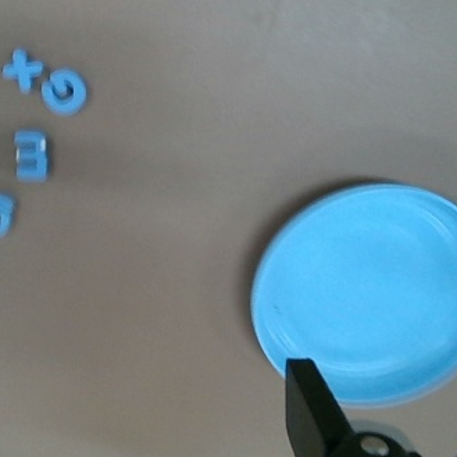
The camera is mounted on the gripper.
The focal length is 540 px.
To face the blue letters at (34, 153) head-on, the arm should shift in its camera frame up.
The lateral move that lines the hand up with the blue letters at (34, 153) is 8.9 cm to the left.
